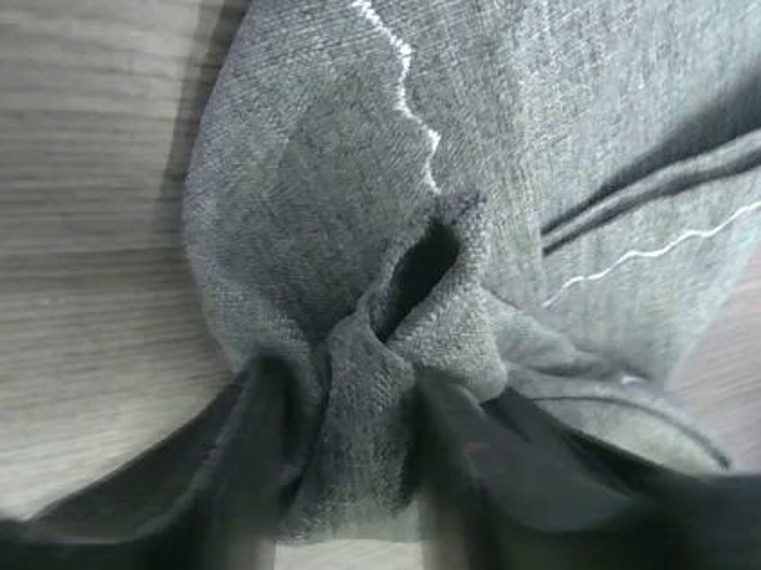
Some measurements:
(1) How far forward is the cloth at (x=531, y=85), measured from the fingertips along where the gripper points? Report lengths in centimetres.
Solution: 6.9 centimetres
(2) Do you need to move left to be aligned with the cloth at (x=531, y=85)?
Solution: Nope
